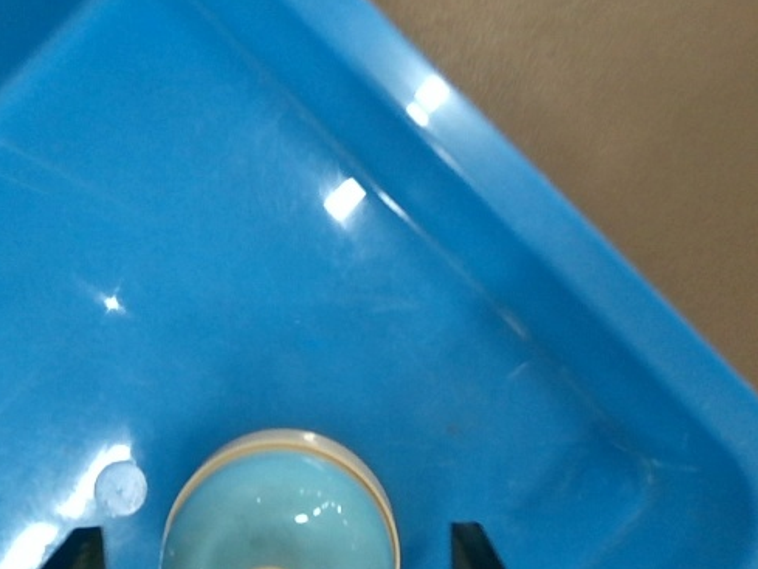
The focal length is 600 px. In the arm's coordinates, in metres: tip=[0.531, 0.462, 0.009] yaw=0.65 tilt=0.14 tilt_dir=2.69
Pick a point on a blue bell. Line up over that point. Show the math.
Blue bell: at (279, 563)
Spot straight below the gripper: (278, 537)
Gap right in the picture ≈ 0.004 m
Gap up in the picture ≈ 0.003 m
Picture right, in the arm's axes = (cos(yaw), sin(yaw)) = (cos(0.65), sin(0.65)) = (0.796, 0.605)
Picture up, in the arm's axes = (-sin(yaw), cos(yaw)) = (-0.605, 0.796)
Move = gap right · picture right + gap up · picture up = 0.004 · (0.796, 0.605) + 0.003 · (-0.605, 0.796) = (0.001, 0.005) m
New position = tip + move = (0.531, 0.462) + (0.001, 0.005) = (0.532, 0.467) m
Length of the move = √(0.001² + 0.005²) = 0.005 m
Lined up to begin with (within 0.02 m)? 0.005 < 0.02, so yes
